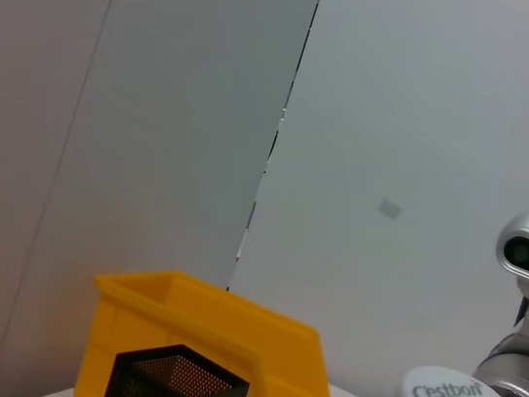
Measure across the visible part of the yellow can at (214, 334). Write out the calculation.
Real span ~ 21.8 cm
Edge pixels: (90, 334), (317, 334)
Span in pixels = 317 - 90 = 227 px
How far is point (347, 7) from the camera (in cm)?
89.7
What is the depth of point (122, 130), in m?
0.609
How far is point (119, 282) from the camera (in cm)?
57.4
